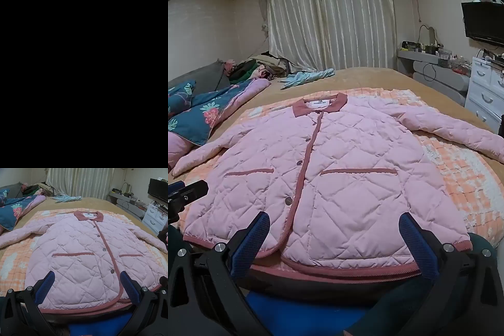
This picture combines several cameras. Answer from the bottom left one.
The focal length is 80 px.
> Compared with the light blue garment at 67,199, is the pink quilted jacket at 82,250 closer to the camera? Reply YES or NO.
YES
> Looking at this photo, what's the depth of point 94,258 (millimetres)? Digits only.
263
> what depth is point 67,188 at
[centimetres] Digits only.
196.9
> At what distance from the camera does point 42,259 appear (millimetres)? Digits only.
235
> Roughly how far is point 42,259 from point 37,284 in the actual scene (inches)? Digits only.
7.2
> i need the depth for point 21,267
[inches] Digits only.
8.9
